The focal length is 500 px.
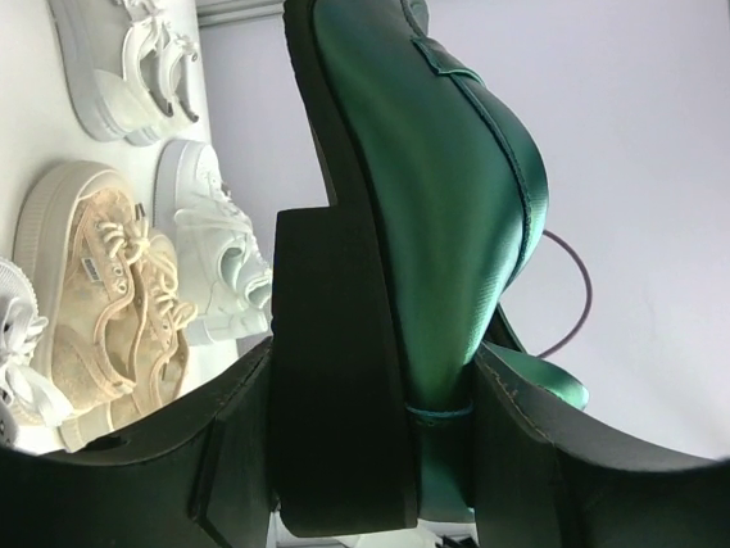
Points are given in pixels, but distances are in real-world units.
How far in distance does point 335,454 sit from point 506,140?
92 mm

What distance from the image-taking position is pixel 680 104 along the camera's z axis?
86.0 centimetres

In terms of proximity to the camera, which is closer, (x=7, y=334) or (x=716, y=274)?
(x=7, y=334)

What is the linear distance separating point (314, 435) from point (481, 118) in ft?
0.30

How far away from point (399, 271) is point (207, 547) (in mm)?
75

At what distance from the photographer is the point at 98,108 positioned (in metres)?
0.52

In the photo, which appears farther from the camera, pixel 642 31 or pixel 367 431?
pixel 642 31

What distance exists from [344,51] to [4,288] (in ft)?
1.07

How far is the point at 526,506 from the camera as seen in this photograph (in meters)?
0.08

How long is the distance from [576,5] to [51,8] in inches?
31.99

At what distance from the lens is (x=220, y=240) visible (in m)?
0.64

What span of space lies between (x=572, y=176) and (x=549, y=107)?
13.0 cm

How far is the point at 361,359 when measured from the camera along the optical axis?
0.400 ft

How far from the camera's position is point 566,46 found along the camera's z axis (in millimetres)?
884

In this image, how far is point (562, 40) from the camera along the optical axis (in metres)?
0.89

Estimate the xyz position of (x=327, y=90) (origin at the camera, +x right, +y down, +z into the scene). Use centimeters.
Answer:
(-1.1, -5.2, 14.4)

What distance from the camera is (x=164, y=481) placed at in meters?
0.06

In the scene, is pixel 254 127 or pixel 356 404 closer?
pixel 356 404

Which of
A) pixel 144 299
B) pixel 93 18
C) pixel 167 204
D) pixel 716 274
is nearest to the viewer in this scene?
pixel 144 299

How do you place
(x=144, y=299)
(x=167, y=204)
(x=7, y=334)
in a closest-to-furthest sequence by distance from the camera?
(x=7, y=334) → (x=144, y=299) → (x=167, y=204)

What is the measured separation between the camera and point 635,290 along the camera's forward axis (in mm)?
869

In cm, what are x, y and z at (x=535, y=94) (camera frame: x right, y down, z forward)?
(30.3, -31.9, 89.0)

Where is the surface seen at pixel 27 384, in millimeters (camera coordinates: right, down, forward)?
(-217, 71, 319)
